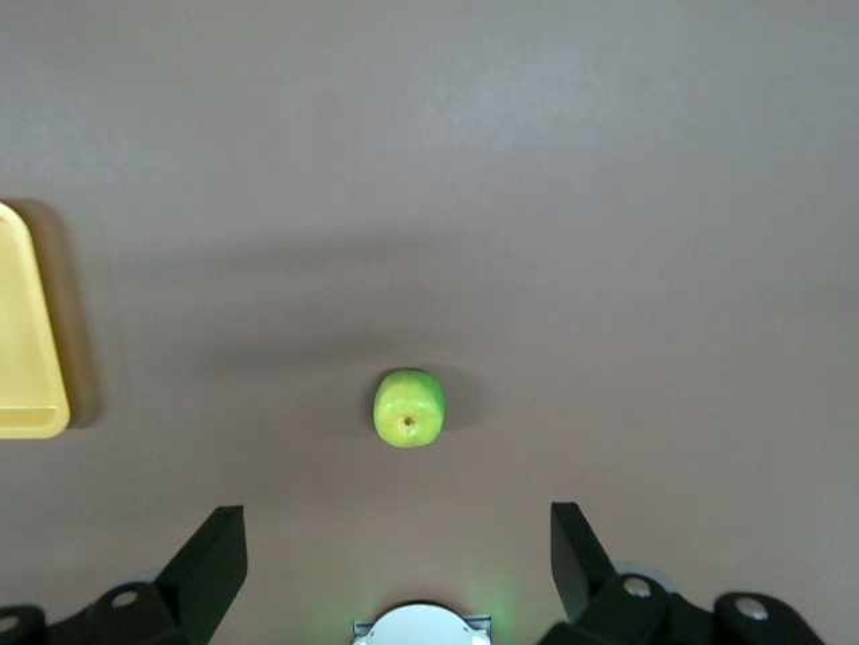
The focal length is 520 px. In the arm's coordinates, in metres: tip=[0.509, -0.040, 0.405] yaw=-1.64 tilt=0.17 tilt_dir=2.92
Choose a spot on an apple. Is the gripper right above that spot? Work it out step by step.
Apple: at (410, 407)
Spot straight below the gripper: (428, 272)
Offset right in the image ≈ -0.019 m
Offset up in the image ≈ -0.129 m
Image right, in the arm's axes = (cos(yaw), sin(yaw)) = (cos(-1.64), sin(-1.64)) = (-0.069, -0.998)
Image up, in the arm's axes = (-sin(yaw), cos(yaw)) = (0.998, -0.069)
Move = offset right · image right + offset up · image up = -0.019 · (-0.069, -0.998) + (-0.129) · (0.998, -0.069) = (-0.127, 0.028) m
Goal = tip + move = (0.509, -0.040) + (-0.127, 0.028) = (0.382, -0.012) m
Distance to move = √((-0.127)² + 0.028²) = 0.130 m
Lined up (within 0.02 m)? 0.130 ≥ 0.02, so no
